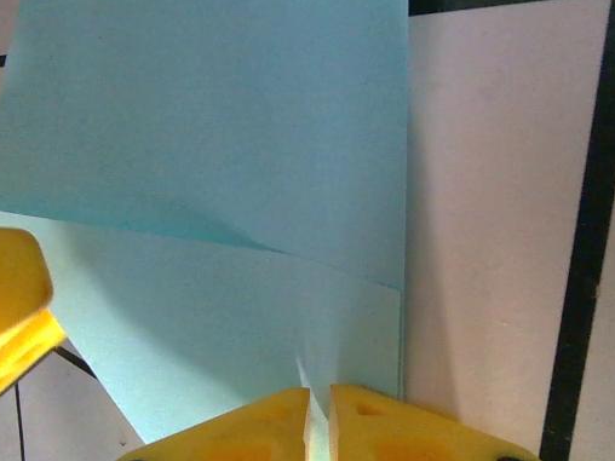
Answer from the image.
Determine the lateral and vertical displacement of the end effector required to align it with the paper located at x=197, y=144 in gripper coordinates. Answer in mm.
Left by 27 mm and up by 43 mm.
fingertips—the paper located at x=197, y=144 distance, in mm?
Roughly 62 mm.
